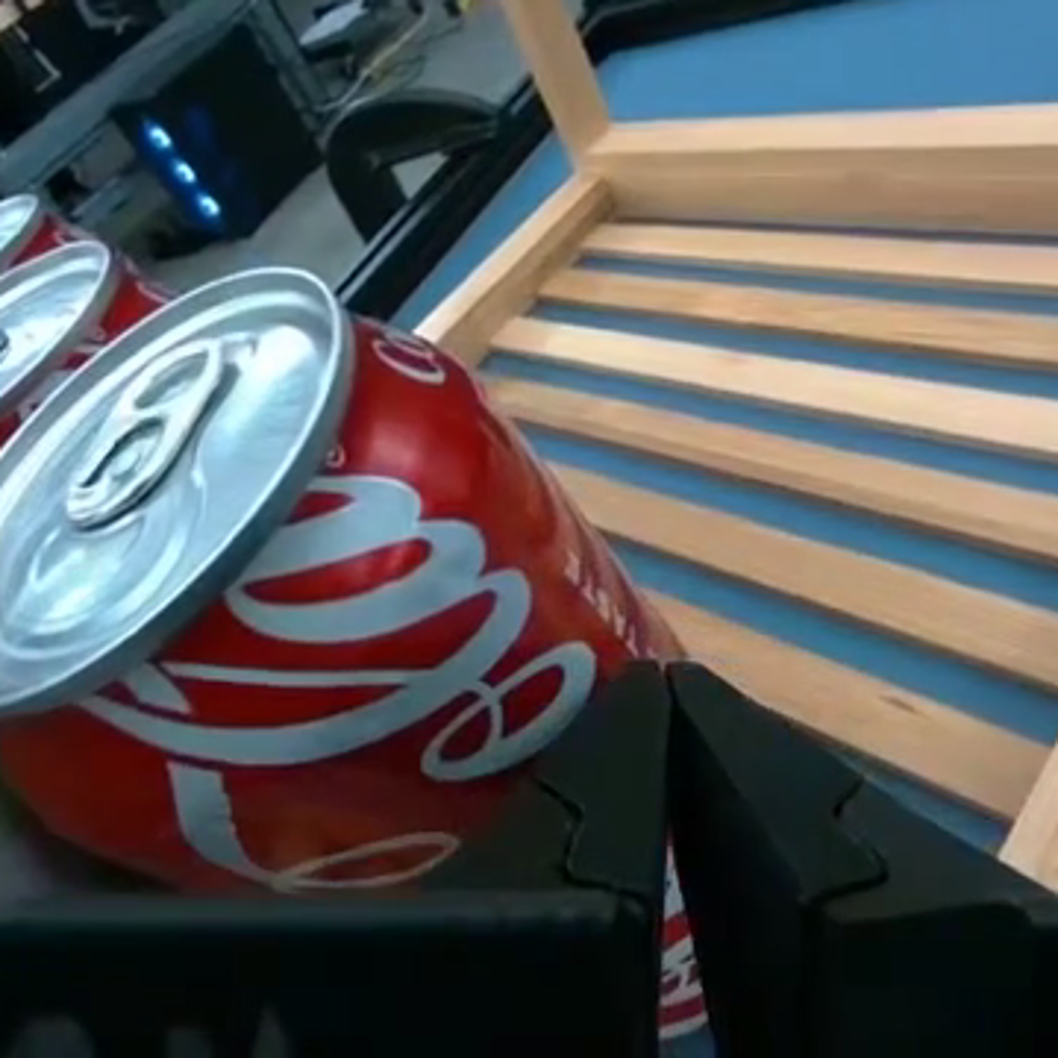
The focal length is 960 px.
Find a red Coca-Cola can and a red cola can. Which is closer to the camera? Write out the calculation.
Red Coca-Cola can: at (16, 230), depth ≈ 18.0 cm
Red cola can: at (277, 603), depth ≈ 8.6 cm
Compare the depths: 8.6 < 18.0
Closer to the camera: red cola can
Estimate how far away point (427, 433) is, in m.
0.095
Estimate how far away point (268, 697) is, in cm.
8.7
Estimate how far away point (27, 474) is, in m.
0.104
